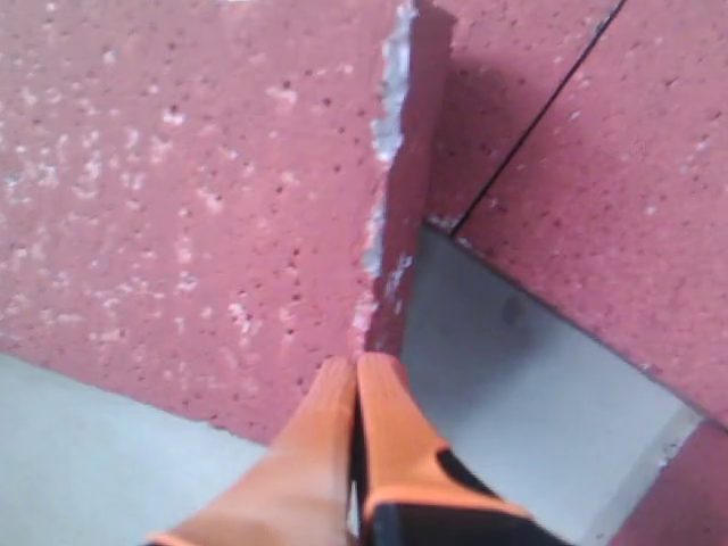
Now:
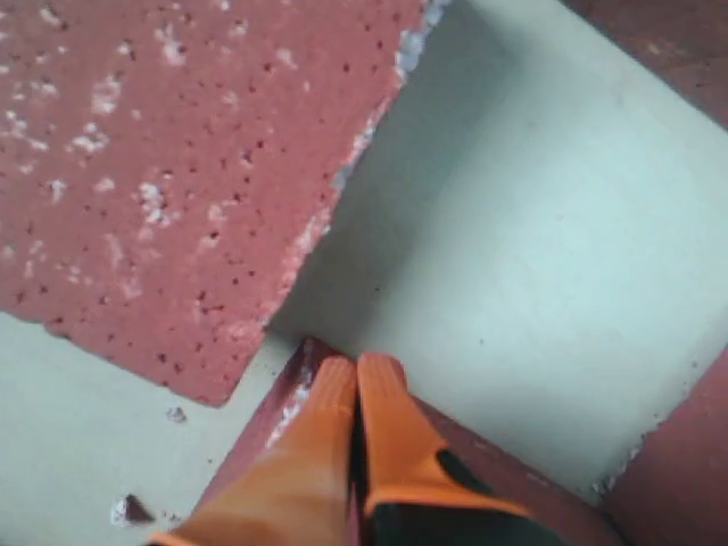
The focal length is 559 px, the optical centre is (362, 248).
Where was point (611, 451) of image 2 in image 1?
out of view
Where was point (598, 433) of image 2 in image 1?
out of view
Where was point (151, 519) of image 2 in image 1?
out of view
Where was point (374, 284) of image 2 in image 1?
hidden
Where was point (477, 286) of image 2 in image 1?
hidden
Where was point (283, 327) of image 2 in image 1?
hidden
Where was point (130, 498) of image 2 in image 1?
out of view
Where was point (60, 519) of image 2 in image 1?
out of view
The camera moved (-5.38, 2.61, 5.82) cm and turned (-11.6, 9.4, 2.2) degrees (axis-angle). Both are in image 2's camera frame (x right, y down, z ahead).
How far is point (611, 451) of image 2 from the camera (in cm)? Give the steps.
In image 1: out of view, so can't triangulate
Depth by eye ≈ 18.1 cm
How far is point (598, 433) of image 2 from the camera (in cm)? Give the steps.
In image 1: out of view, so can't triangulate
Depth by eye ≈ 18.0 cm
